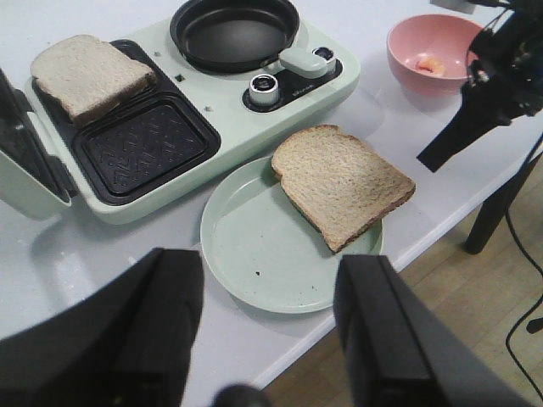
<question>Find the real distance, not the image one, between the spot at (460, 172) and the spot at (160, 214).
a. 76 cm b. 51 cm c. 113 cm d. 34 cm</question>
<answer>d</answer>
<question>Find the depth of the spot at (240, 300).
a. 143 cm b. 76 cm c. 40 cm d. 21 cm</question>
<answer>c</answer>
<question>Need depth of the spot at (434, 327) from the camera.
a. 2 cm b. 18 cm c. 4 cm d. 8 cm</question>
<answer>d</answer>
<question>Between the spot at (249, 143) and the spot at (240, 300), what's the distance?
a. 35 cm b. 16 cm c. 77 cm d. 167 cm</question>
<answer>b</answer>
<question>How far into the scene is the spot at (249, 143), counting from the camera?
a. 87 cm b. 166 cm c. 45 cm d. 23 cm</question>
<answer>c</answer>
<question>Camera-to-spot at (460, 172) range?
a. 48 cm b. 73 cm</question>
<answer>a</answer>
<question>For the log: distance between the spot at (187, 295) and the spot at (255, 92)?
a. 38 cm b. 68 cm</question>
<answer>a</answer>
